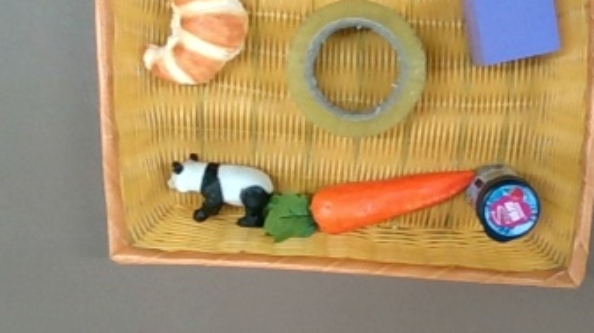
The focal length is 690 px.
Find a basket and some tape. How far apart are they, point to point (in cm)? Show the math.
Basket: at (526, 113), depth ≈ 59.8 cm
Tape: at (337, 16), depth ≈ 54.5 cm
Difference in the image plane ≈ 17.9 cm
Depth difference = 59.8 − 54.5 = 5.3 cm
Total distance = √(difference in the image plane² + depth difference²) = √(17.9² + 5.3²) = 18.7 cm
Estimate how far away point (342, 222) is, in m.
0.591
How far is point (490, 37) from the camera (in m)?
0.530
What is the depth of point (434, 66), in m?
0.598
